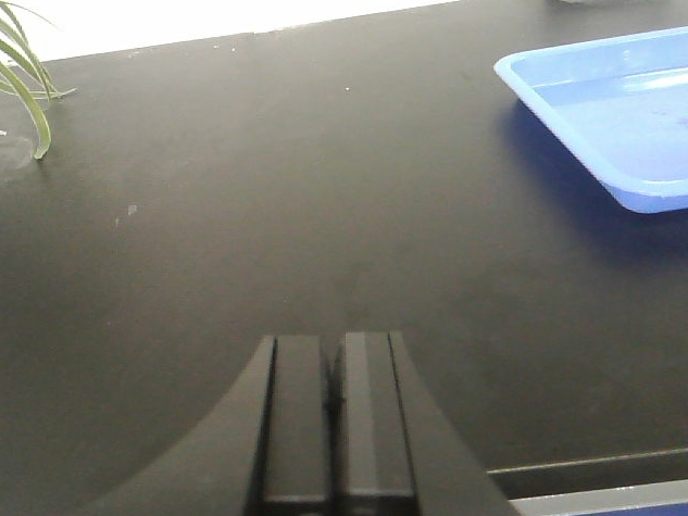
How much greater is the camera distance to the spot at pixel [396, 319] than to the spot at pixel [497, 412] (centimetres)? -> ~5.1 cm.
Judge whether the spot at pixel [421, 415] lies more than 20 cm away from the camera. Yes or no? -> No.
What's the distance to the spot at pixel [32, 191] from the camera position (centimetres)? -> ~46.5 cm.
How far is the spot at pixel [79, 420] from me, looking through this camera (centimetres)? -> ~26.6 cm.
What distance separates the spot at pixel [32, 191] from the spot at pixel [412, 167] (centimetres)? -> ~33.0 cm.
What depth does the camera see the spot at pixel [412, 167] at (centimetres)? -> ~41.9 cm.
Need depth of the spot at pixel [485, 173] from the camera. Use centimetres. -> ~40.0 cm.
Please determine how far apart the spot at pixel [421, 415] and the spot at pixel [396, 319] are. Use centimetres. -> ~20.7 cm.
